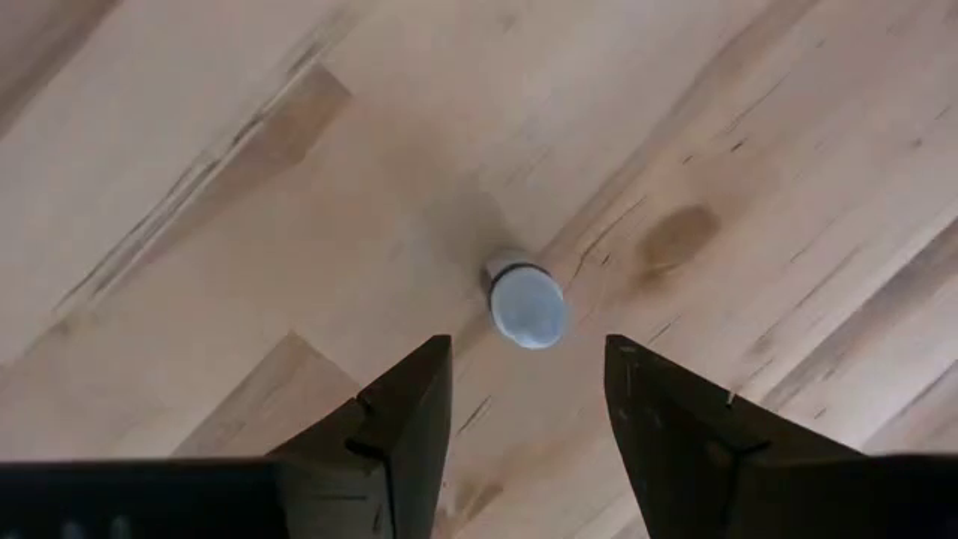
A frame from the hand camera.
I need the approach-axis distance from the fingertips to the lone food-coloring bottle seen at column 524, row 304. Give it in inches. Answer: Estimated 0.4 inches.
